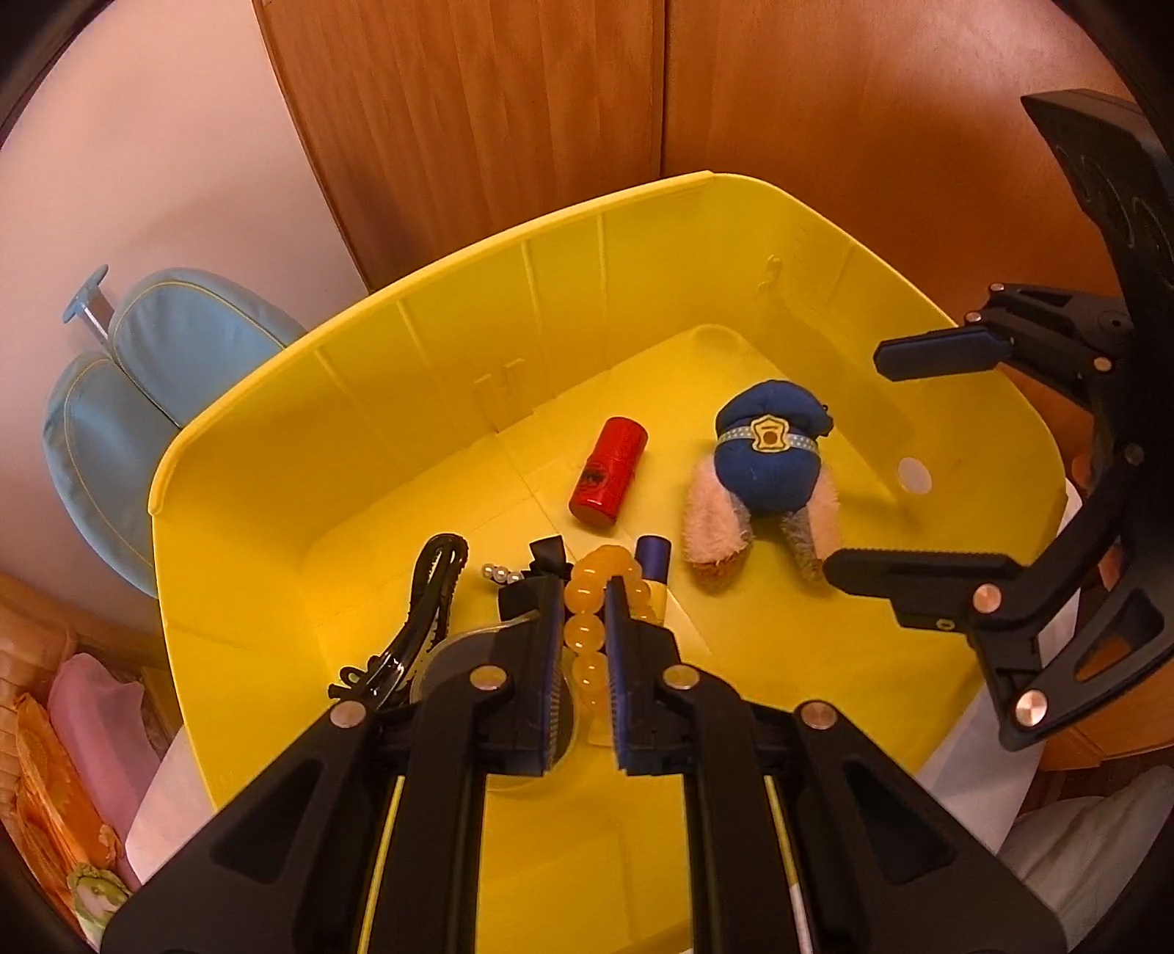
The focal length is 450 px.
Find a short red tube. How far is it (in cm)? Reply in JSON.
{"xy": [610, 474], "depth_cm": 21.5}
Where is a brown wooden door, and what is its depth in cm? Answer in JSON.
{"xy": [514, 133], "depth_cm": 36.6}
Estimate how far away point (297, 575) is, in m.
0.222
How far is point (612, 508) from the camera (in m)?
0.212
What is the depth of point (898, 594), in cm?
8.7
